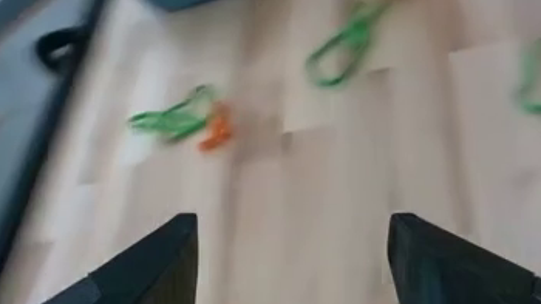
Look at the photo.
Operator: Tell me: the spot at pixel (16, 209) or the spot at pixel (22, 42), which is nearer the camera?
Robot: It's the spot at pixel (16, 209).
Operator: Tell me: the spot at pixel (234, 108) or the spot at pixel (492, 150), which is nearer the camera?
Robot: It's the spot at pixel (492, 150).
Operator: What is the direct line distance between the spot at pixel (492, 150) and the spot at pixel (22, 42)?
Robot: Best guess: 113 inches.
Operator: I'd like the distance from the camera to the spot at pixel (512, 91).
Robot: Roughly 13 inches from the viewpoint.
